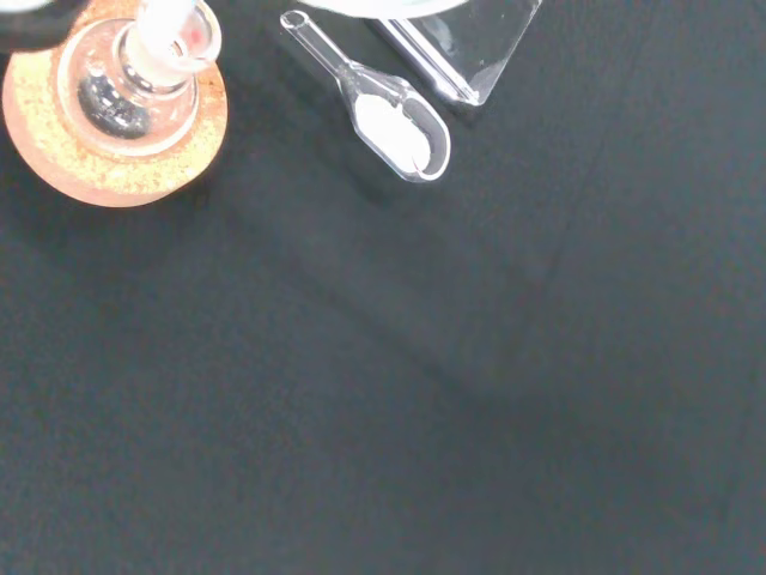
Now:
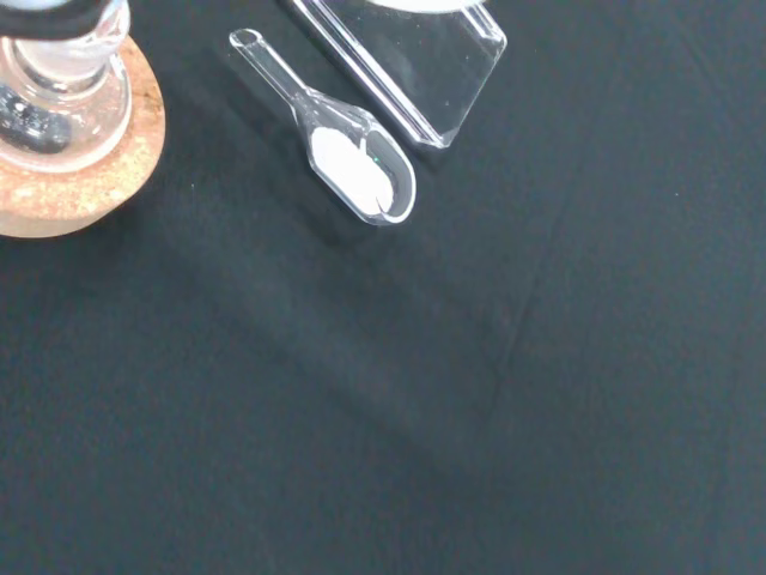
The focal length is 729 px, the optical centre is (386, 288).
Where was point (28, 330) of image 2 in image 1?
[124, 283]
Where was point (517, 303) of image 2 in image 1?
[548, 247]
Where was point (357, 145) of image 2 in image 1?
[396, 109]
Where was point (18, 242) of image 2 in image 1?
[113, 211]
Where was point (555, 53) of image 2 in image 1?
[594, 1]
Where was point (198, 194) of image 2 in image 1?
[256, 162]
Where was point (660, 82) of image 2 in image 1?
[703, 21]
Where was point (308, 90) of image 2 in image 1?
[350, 63]
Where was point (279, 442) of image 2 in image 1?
[330, 373]
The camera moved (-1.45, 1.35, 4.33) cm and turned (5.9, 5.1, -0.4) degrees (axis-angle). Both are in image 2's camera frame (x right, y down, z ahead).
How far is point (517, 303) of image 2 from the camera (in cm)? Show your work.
In image 1: (548, 247)
Lens distortion: small
With the camera's turn undone = (548, 247) rotated by (-5.9, -5.1, 0.4) degrees = (481, 323)
Disparity in x = 481 − 517 = -36 px
Pixels from centre = 481 − 386 = 95 px
Depth = (focal length × move right − pixels from centre × move ahead) / disparity = (729 × (-1.45) − 95 × 4.33) / (-36) = (-1057.05 − 411.35) / (-36) = -1468.4 / (-36) = 40.8 cm
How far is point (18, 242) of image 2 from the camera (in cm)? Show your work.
In image 1: (113, 211)
Lens distortion: small
With the camera's turn undone = (113, 211) rotated by (-5.9, -5.1, 0.4) degrees = (38, 283)
Disparity in y = 283 − 242 = 41 px
Pixels from centre = 283 − 288 = -5 px
Depth = (focal length × move down − pixels from centre × move ahead) / disparity = (729 × 1.35 − (-5) × 4.33) / 41 = (984.15 − (-21.65)) / 41 = 1005.8 / 41 = 24.5 cm
